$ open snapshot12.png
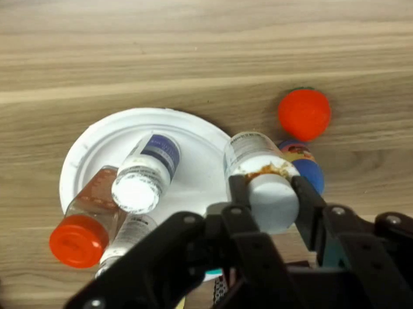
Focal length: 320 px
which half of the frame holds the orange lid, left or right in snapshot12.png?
Left.
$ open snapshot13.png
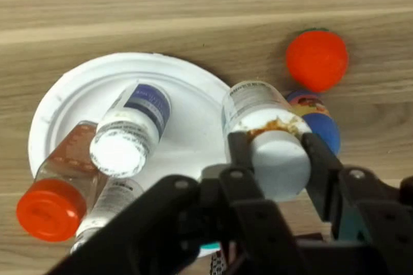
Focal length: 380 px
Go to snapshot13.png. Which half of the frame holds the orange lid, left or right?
Left.
